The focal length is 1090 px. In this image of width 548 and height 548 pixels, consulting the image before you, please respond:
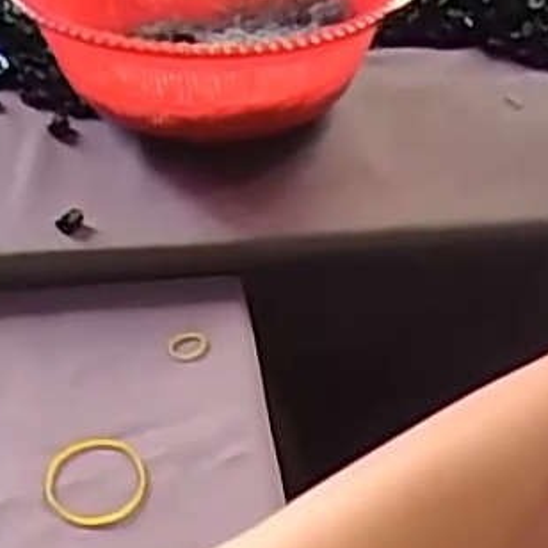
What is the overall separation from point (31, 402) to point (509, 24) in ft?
1.485

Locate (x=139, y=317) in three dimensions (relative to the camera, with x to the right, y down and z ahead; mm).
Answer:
(-71, 23, 575)

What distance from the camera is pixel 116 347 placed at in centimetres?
55.6

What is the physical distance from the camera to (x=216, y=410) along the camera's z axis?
1.709 ft

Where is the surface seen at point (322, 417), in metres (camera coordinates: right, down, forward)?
(0.029, 0.085, 0.642)

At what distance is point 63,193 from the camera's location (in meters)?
0.623

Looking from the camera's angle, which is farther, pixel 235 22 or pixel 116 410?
pixel 235 22

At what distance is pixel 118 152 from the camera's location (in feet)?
2.215

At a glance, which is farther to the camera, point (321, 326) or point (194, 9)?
point (194, 9)

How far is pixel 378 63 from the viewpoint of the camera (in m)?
0.766

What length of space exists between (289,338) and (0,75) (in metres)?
0.266

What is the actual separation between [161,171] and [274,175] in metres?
0.068

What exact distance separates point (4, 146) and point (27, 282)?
0.424 ft

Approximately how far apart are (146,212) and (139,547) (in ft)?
0.724

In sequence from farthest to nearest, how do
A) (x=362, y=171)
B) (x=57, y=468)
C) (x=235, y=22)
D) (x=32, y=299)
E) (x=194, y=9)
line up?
(x=194, y=9) → (x=235, y=22) → (x=362, y=171) → (x=32, y=299) → (x=57, y=468)

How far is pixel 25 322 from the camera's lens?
570 mm

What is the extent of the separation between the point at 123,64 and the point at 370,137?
172mm

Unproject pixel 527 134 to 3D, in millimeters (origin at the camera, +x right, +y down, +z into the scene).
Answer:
(165, -91, 711)

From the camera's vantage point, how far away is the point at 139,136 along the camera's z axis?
67.0 cm

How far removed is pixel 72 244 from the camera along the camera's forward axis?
0.592m

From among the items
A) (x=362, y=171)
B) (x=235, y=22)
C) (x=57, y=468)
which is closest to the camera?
(x=57, y=468)

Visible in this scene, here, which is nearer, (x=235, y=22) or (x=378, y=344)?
(x=378, y=344)

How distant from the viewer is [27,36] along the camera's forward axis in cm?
73.1
